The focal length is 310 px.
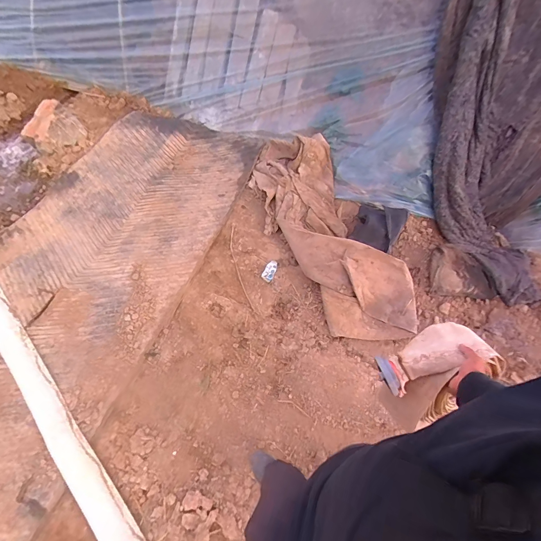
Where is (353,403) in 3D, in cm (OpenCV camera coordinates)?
(40.2, 65.0, 148.7)

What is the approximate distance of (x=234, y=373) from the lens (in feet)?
5.174

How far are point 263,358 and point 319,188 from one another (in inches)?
55.11

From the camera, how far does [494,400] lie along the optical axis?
27.7 centimetres

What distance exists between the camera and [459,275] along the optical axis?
180.2 centimetres

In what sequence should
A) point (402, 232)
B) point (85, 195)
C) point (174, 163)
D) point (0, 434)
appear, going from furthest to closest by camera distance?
1. point (174, 163)
2. point (85, 195)
3. point (402, 232)
4. point (0, 434)

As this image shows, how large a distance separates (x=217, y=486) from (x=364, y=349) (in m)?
0.953

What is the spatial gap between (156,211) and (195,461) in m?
1.604

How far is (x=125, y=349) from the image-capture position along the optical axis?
1.605m

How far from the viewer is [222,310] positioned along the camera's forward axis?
5.877 ft

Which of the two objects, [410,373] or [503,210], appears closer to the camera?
[410,373]

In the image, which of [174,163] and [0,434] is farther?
[174,163]

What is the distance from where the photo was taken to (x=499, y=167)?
2.078 meters

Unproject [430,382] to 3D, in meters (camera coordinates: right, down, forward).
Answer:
(0.393, 0.275, 0.750)

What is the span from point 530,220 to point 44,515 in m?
3.077

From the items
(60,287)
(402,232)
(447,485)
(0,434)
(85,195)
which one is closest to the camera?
(447,485)

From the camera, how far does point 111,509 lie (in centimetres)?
123.9

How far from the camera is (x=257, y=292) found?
1.894 m

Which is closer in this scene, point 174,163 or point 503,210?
point 503,210

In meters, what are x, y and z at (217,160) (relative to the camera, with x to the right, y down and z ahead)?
(-0.455, -0.945, 2.624)

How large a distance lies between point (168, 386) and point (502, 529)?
1.571m

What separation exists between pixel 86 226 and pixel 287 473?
80.33 inches

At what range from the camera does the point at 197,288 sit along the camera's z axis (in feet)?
6.158
